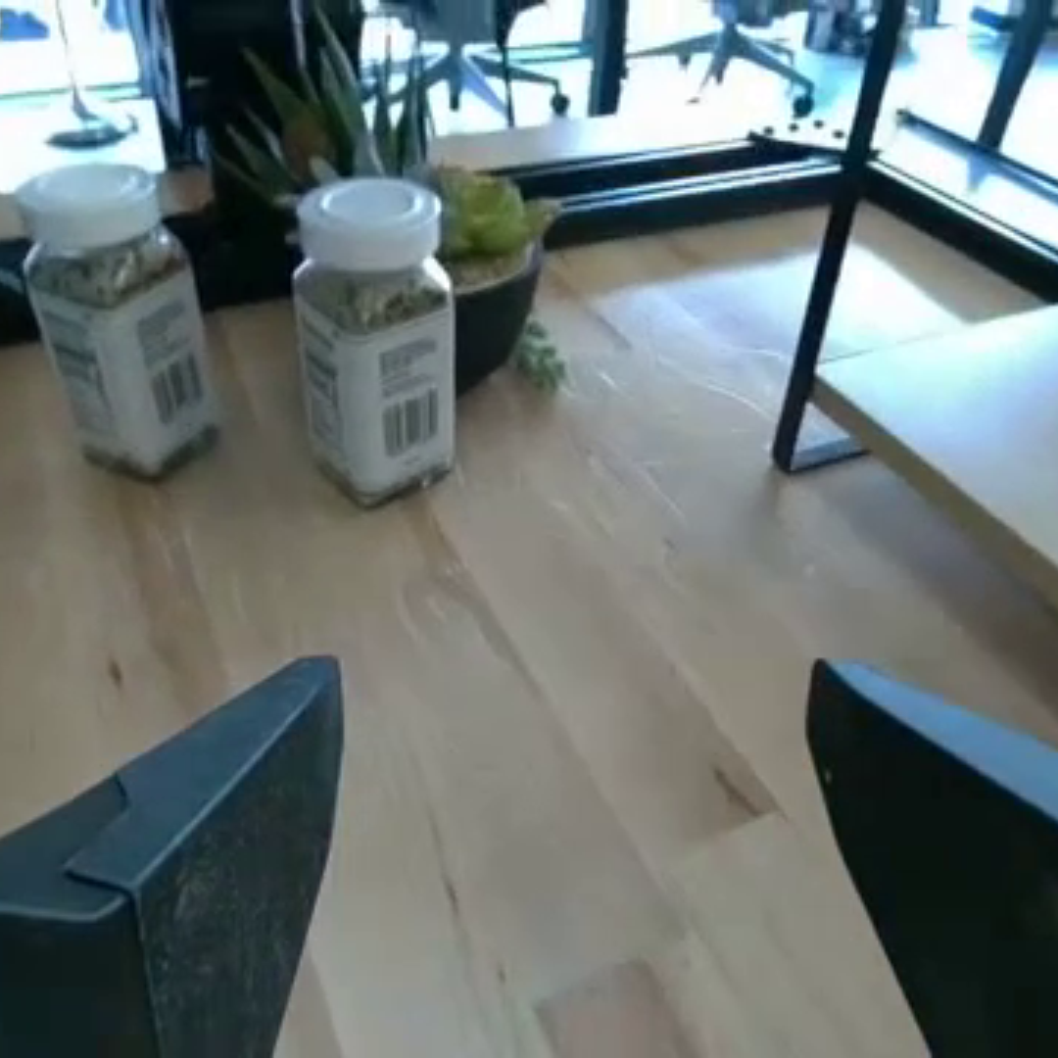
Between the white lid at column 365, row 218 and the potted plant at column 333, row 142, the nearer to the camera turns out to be the white lid.
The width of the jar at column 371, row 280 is 5.1cm.
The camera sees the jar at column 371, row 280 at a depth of 30.1cm.
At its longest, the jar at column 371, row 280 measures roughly 11.1cm.
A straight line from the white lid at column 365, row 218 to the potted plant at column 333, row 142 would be 9.1cm long.
